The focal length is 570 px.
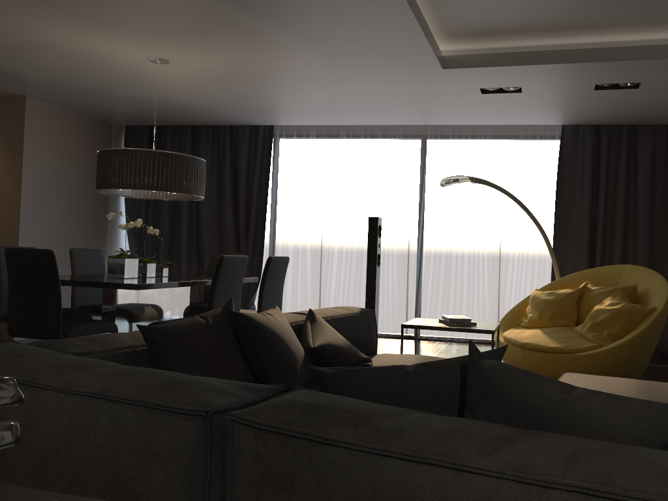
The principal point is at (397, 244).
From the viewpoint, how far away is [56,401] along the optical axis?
1335 mm

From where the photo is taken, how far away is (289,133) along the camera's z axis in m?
7.22

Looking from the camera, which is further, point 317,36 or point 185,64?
point 185,64

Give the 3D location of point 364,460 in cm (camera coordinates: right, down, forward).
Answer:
(-6, 38, 101)

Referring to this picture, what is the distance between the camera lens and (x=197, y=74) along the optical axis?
16.2 feet

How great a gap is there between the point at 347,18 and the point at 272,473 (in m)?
3.19

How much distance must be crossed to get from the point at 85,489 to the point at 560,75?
436 cm

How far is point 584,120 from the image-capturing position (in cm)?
603

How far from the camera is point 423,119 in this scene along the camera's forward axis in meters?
6.23

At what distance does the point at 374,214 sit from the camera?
23.0ft

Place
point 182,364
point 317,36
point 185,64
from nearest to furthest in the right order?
point 182,364 < point 317,36 < point 185,64

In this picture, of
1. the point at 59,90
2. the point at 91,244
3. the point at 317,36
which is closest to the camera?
the point at 317,36

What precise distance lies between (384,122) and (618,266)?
2.96 m

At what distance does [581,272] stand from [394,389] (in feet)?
14.2

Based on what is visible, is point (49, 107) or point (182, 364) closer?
point (182, 364)

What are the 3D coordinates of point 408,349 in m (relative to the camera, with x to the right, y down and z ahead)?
(0.12, 1.13, 6.16)

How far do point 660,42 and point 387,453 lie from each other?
427 cm

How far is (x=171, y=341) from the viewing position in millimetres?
1974

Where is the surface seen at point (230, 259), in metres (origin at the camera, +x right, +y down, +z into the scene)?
(-1.14, 0.10, 3.93)

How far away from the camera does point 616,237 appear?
627cm

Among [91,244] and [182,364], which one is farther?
[91,244]

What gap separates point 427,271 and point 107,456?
5792 mm

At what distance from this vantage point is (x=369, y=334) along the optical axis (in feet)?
11.4
